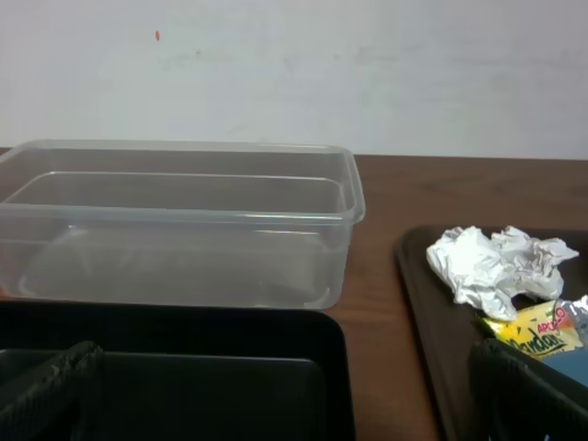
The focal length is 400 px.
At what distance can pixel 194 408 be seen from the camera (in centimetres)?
25.4

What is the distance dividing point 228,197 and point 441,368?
0.814ft

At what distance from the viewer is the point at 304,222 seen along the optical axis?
279mm

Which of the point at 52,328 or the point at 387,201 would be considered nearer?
the point at 52,328

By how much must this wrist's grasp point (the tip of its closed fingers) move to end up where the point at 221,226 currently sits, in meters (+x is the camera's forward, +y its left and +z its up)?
(0.192, 0.050, 0.030)

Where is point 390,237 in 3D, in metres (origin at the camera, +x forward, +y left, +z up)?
(0.421, -0.101, -0.017)

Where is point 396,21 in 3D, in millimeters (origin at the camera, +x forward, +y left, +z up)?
(501, -129, 251)

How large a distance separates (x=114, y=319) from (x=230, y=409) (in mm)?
105

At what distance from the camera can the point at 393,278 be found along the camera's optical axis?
0.368 meters

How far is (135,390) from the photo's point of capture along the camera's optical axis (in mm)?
264

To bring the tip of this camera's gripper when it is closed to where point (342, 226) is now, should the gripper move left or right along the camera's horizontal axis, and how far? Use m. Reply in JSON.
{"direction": "right", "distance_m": 0.037}

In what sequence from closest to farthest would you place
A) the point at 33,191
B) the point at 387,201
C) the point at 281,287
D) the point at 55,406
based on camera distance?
the point at 55,406 → the point at 281,287 → the point at 33,191 → the point at 387,201

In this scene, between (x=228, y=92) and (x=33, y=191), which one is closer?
(x=33, y=191)

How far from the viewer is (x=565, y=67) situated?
0.525 meters

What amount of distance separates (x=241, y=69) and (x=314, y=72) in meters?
0.097

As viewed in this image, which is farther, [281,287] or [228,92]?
[228,92]

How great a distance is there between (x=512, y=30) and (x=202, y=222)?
1.554ft

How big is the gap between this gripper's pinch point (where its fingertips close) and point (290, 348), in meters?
0.198

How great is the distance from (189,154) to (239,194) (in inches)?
2.45

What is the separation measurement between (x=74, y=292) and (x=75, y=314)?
64 millimetres

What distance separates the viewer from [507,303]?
314 millimetres

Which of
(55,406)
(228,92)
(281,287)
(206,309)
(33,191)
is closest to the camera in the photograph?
(55,406)

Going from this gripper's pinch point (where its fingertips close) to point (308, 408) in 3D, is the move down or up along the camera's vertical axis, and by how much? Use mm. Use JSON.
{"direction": "down", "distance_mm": 88}

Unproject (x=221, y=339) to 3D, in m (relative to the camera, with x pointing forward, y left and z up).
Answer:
(0.285, 0.053, -0.086)

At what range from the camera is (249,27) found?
19.96 inches

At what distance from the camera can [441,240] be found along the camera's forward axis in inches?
14.42

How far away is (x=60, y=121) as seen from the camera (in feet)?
1.888
